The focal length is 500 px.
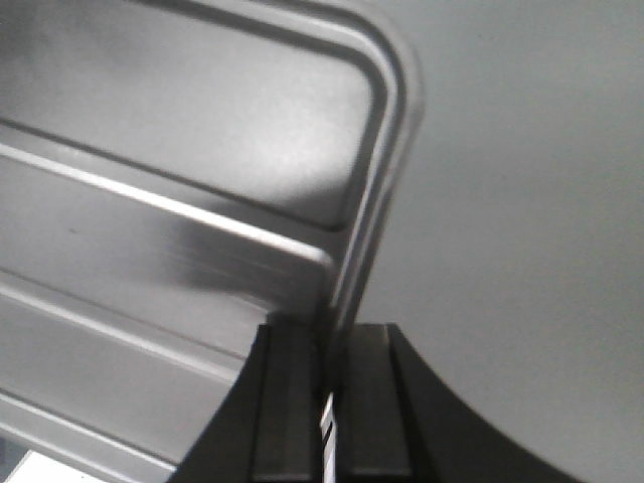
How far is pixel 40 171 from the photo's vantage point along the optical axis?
0.131 meters

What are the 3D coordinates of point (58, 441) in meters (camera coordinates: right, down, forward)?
(-0.081, 0.066, 0.154)

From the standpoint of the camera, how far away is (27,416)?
154mm

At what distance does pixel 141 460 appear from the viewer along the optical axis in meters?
0.150

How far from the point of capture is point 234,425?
7.6cm

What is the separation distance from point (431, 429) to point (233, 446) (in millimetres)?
28

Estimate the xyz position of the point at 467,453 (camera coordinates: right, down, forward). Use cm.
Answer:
(1.9, 3.0, 6.6)

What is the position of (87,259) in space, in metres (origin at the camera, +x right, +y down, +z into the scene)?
(-0.064, 0.009, 0.136)

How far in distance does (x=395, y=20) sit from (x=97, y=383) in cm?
14.8

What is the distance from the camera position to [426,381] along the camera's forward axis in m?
0.086

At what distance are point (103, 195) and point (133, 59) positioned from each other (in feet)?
0.117

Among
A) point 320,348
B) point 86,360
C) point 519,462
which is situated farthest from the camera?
point 86,360

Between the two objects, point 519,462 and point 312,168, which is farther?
point 312,168

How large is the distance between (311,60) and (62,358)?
0.110m

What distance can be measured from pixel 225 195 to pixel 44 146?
0.049 meters

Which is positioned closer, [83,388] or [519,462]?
[519,462]

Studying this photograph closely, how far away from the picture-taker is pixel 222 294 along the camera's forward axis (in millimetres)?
132

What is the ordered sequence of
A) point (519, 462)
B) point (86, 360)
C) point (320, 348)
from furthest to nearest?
point (86, 360) → point (320, 348) → point (519, 462)

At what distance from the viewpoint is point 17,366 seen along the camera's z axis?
0.150m

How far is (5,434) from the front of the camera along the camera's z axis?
0.539 feet

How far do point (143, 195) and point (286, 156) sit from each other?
4.0 cm

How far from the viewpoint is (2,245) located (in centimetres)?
14.6

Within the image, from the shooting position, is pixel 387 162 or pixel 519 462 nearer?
pixel 519 462
